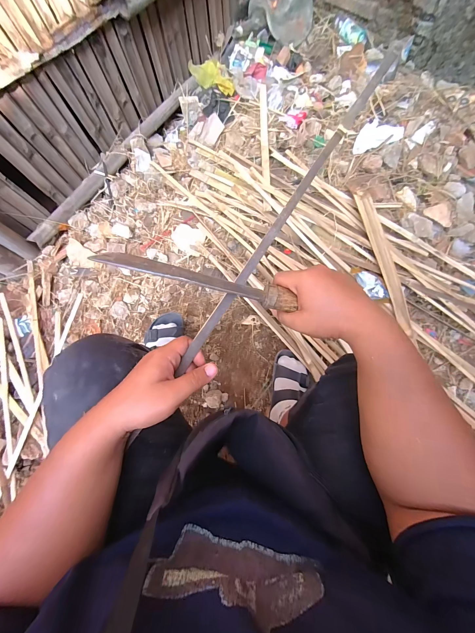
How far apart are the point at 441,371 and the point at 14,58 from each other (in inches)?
53.00

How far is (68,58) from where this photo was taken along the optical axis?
662 millimetres

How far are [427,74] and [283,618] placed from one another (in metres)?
1.566

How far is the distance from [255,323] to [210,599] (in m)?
0.644

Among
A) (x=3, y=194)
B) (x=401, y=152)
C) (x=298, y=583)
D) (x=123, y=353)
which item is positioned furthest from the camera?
(x=401, y=152)

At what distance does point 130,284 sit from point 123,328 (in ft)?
0.463

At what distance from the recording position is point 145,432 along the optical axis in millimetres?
360

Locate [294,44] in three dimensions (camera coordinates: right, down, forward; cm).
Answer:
(22.4, -106.4, 100.6)

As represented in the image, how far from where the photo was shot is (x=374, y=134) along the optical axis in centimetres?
91.5

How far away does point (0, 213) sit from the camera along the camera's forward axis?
699mm

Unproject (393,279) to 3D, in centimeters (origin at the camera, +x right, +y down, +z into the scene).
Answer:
(44.9, -10.6, 74.4)

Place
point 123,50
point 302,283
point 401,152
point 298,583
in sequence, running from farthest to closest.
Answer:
point 401,152 > point 123,50 > point 302,283 > point 298,583

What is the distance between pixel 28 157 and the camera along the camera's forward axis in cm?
70.3

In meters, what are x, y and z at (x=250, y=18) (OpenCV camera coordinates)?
(0.052, -1.160, 1.003)

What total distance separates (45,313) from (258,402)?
0.693 metres

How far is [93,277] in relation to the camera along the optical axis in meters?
0.799

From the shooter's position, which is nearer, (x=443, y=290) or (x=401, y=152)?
(x=443, y=290)

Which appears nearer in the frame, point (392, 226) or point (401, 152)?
point (392, 226)

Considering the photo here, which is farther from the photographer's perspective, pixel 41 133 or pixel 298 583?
pixel 41 133

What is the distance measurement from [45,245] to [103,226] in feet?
0.583

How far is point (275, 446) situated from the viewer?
1.083 feet

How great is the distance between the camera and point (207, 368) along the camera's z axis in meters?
0.305

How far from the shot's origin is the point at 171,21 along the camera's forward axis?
0.830m
